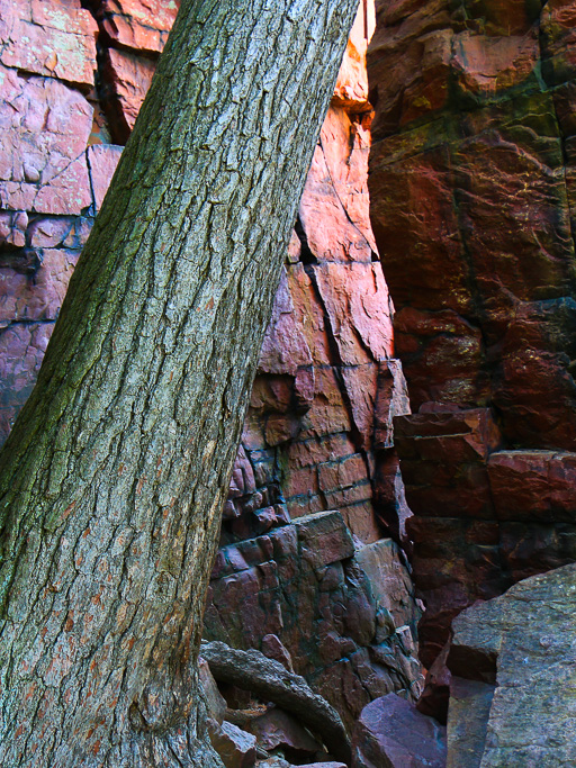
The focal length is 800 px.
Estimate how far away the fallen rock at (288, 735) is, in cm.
412.9
